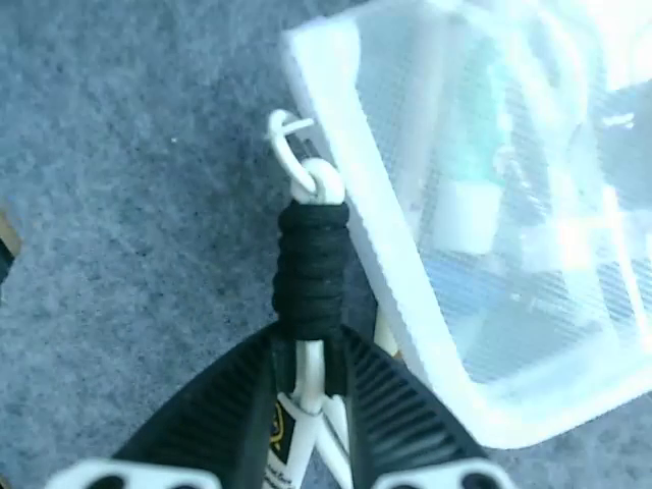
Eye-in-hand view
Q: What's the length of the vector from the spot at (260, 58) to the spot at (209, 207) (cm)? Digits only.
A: 5.2
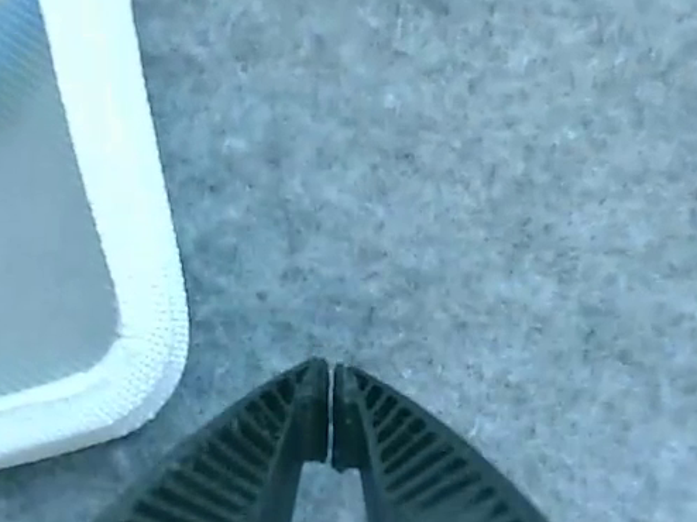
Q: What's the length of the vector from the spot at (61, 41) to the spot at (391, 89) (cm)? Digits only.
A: 6.8
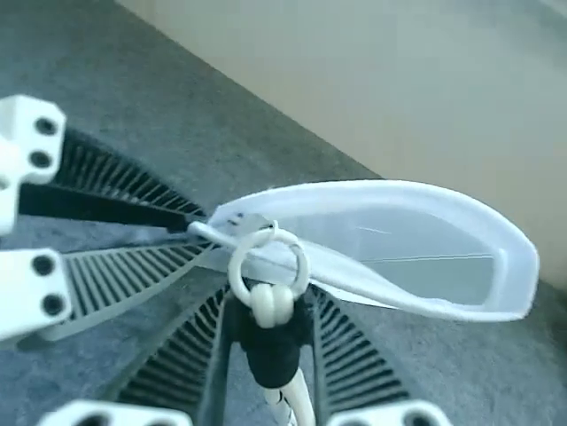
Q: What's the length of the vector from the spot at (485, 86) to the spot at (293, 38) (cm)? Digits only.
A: 22.4
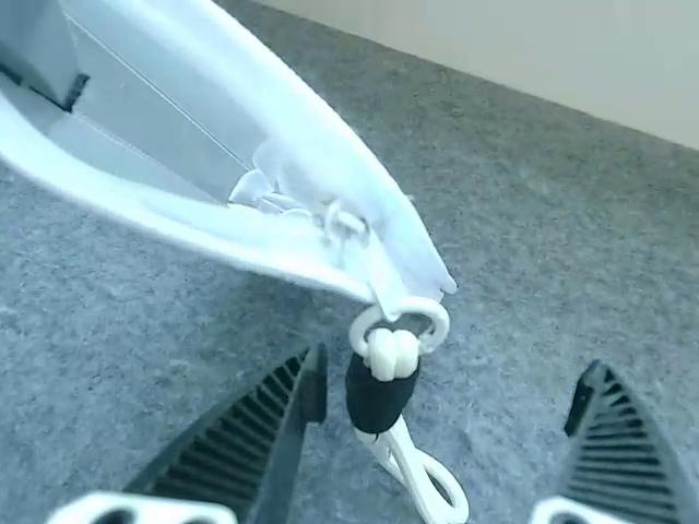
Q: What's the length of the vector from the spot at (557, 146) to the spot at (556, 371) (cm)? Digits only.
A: 20.8
